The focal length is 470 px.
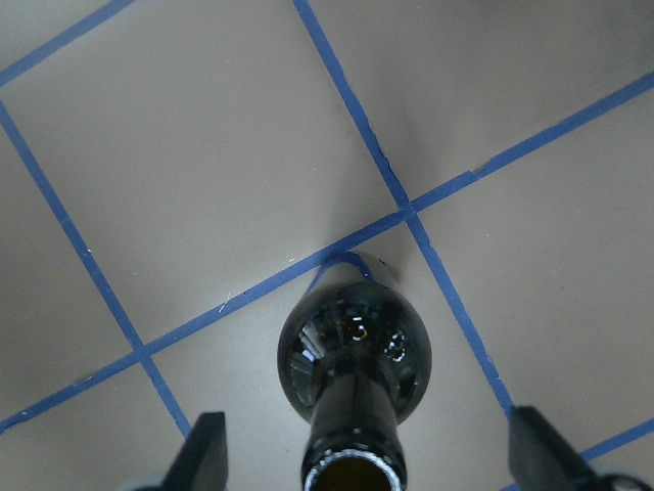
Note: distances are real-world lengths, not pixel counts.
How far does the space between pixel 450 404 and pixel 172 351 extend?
0.227m

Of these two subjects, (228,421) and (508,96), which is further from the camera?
(228,421)

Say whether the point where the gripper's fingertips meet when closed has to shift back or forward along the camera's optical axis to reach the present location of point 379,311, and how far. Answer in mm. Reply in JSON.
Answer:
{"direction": "forward", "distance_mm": 50}

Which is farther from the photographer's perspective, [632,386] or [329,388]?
[632,386]

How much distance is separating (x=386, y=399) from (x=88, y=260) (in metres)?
0.307

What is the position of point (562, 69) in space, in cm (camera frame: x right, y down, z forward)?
(16.6, -12.5, 34.0)

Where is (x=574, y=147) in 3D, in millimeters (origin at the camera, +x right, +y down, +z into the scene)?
(178, -70, 346)

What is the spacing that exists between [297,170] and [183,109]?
9.8 cm

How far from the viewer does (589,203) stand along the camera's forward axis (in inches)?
13.80

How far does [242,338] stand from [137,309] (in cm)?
8.8

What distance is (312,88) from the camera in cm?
35.2

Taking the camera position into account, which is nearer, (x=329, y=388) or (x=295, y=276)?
(x=329, y=388)

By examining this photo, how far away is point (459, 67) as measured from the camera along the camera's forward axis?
0.344 m

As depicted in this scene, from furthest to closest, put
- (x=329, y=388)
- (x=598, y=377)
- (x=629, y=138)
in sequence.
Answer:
1. (x=598, y=377)
2. (x=629, y=138)
3. (x=329, y=388)

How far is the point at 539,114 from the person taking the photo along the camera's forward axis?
34.5cm

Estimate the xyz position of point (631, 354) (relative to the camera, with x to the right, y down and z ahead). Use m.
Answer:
(0.230, 0.086, 0.362)

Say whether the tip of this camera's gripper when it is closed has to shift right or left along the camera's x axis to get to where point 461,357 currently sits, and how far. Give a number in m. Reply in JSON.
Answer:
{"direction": "right", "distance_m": 0.090}

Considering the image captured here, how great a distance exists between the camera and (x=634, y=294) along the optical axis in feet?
1.171

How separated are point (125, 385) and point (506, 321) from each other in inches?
12.23

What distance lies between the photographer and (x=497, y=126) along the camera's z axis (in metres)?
0.348

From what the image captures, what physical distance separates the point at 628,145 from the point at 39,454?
533 millimetres

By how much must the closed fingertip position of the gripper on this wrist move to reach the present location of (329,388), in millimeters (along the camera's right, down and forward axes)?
(-12, -8, 8)

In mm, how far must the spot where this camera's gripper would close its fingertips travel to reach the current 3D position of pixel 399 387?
46

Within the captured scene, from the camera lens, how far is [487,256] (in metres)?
0.359

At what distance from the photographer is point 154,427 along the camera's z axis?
15.38 inches

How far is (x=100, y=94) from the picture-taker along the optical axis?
14.19 inches

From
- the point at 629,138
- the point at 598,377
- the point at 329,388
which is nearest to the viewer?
the point at 329,388
